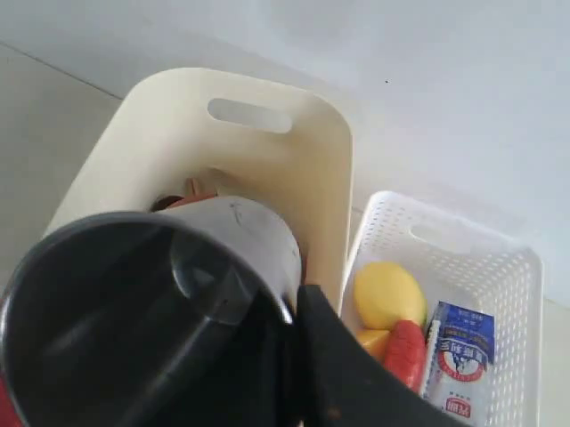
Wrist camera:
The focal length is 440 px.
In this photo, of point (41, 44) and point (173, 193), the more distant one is point (41, 44).
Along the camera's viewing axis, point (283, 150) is 434 mm out.
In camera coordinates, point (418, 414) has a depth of 62 mm.
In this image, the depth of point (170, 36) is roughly 432 mm.
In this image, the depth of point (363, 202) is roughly 466 mm.
